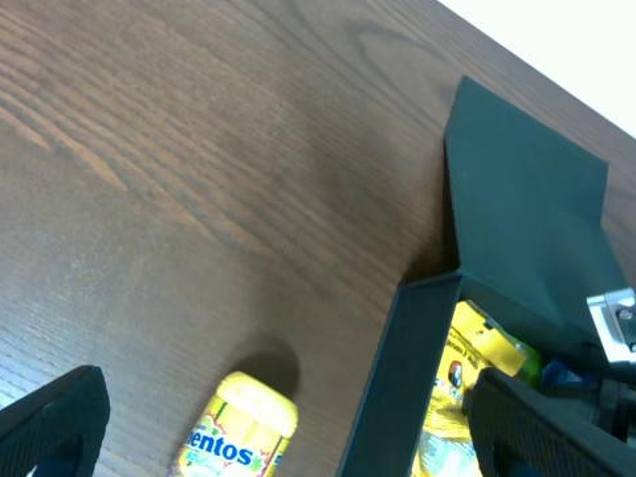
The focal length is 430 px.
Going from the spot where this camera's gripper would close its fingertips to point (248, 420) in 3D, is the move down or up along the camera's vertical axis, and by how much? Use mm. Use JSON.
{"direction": "down", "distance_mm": 74}

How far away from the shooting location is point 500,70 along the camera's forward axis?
0.475 meters

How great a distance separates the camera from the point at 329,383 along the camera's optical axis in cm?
33.2

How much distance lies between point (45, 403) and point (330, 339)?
278 millimetres

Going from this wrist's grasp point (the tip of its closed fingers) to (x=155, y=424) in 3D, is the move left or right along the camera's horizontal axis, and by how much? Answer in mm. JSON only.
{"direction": "left", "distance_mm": 102}

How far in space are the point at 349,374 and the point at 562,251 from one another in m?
0.217

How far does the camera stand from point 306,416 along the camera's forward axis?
1.050ft

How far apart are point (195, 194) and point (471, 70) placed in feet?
1.045

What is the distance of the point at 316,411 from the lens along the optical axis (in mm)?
323

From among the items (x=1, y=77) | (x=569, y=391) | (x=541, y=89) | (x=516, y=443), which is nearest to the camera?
(x=516, y=443)

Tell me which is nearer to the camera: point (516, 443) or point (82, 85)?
point (516, 443)

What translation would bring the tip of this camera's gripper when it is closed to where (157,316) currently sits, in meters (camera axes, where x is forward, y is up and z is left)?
(0.202, -0.021, 0.106)

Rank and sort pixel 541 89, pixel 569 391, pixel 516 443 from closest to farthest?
pixel 516 443, pixel 569 391, pixel 541 89

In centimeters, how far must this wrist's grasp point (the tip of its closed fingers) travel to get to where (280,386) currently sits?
23.7

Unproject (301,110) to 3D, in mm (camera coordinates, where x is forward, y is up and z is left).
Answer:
(375, 111, 15)

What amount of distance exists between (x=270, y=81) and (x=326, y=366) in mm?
243

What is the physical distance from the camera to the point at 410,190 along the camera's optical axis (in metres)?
0.397

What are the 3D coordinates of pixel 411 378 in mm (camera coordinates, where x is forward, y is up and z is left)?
(295, -94, -62)

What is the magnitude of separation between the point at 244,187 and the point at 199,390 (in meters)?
0.156

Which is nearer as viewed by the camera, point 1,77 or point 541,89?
point 1,77

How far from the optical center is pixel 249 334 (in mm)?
318

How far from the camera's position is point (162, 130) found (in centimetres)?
32.7

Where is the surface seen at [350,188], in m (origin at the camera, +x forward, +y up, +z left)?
(0.375, 0.043, -0.027)

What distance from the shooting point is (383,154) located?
0.396m

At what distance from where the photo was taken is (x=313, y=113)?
1.243 ft

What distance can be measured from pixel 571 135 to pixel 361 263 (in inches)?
12.02
